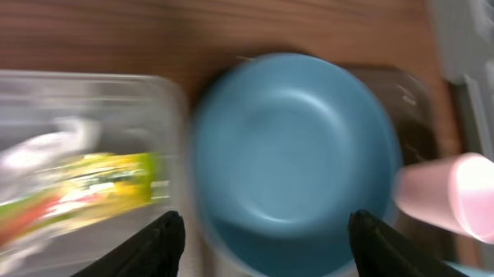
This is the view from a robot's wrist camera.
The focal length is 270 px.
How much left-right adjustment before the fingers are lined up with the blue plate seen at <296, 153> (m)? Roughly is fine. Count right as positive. 0.03
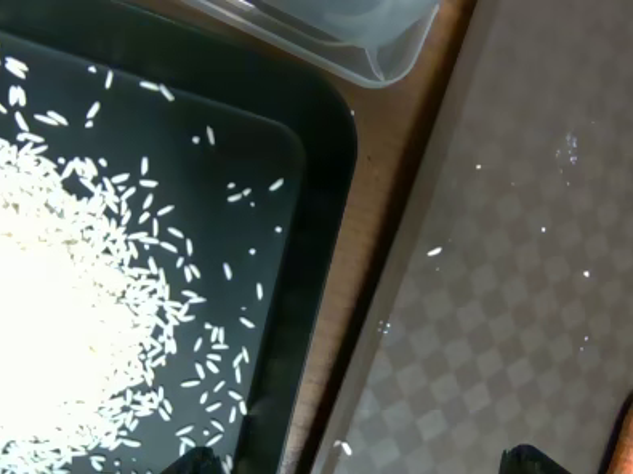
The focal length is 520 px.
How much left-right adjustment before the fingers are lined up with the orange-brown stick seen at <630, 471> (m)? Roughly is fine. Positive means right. 0.13
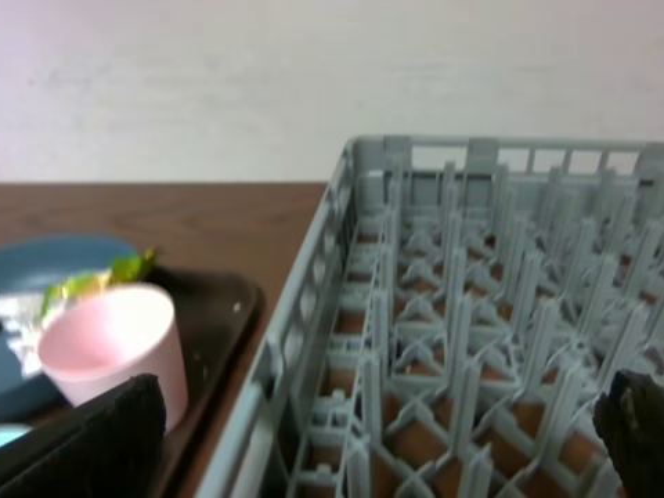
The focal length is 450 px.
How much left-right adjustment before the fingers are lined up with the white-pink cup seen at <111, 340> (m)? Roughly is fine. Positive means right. -0.18
